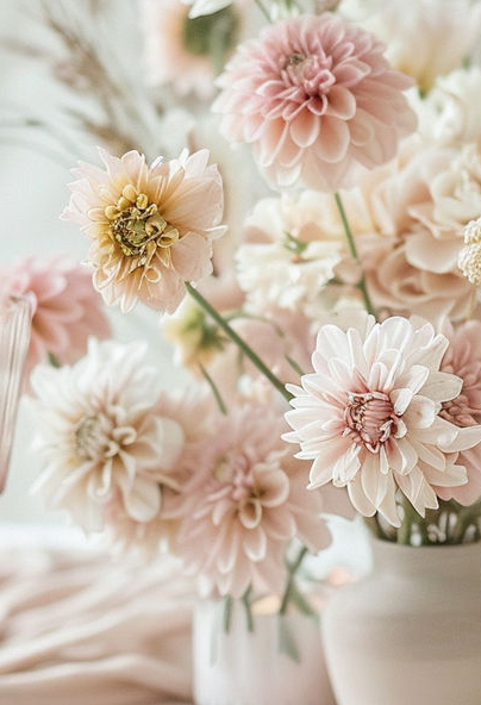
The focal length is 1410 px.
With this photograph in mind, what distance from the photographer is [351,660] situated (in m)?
0.82

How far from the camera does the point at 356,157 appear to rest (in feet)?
2.32

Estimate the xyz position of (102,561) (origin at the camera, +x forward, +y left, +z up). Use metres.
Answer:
(1.10, 0.11, -0.16)

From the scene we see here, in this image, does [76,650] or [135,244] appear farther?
[76,650]

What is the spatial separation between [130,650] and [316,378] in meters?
0.42

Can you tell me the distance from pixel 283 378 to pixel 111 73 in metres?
0.68

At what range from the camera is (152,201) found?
0.63m

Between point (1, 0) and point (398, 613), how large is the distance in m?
0.91

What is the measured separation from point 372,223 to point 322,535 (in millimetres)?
180

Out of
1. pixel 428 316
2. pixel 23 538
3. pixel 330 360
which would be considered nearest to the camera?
pixel 330 360

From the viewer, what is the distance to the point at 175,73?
3.39ft

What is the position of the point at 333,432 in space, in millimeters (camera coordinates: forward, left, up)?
(602, -40, -34)

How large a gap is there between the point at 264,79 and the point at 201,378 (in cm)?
30

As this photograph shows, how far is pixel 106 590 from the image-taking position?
1033 mm

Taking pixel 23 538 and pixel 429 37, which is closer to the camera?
pixel 429 37

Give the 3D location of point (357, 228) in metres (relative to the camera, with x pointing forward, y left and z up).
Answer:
(0.81, -0.07, 0.07)

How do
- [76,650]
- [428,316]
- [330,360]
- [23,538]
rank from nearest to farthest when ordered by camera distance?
[330,360], [428,316], [76,650], [23,538]

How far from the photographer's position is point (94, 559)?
3.65 feet

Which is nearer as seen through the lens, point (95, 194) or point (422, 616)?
point (95, 194)

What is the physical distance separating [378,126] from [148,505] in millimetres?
267

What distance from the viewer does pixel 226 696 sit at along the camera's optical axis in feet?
3.01

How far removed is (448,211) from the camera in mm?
768

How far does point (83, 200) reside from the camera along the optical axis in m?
0.65
